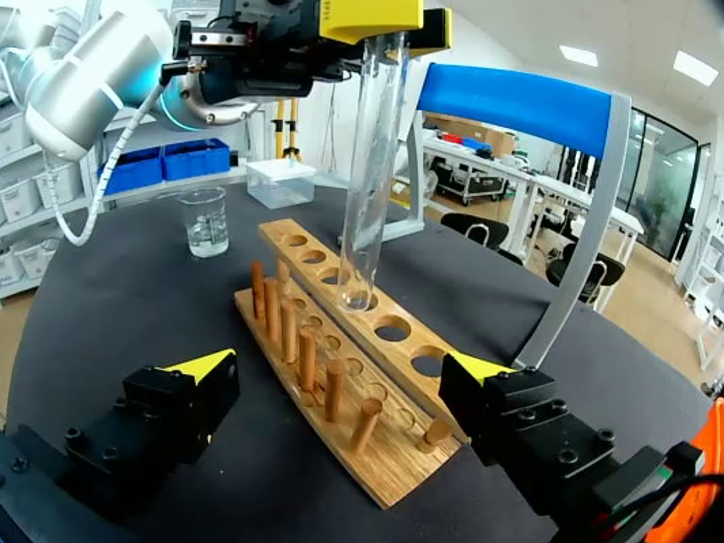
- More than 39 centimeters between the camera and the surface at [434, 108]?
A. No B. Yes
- A
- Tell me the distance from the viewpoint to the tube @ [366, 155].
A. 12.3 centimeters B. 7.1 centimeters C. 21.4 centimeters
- A
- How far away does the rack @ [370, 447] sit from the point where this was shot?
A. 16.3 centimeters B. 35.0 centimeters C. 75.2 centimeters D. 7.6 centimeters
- A
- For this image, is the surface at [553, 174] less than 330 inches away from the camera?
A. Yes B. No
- A
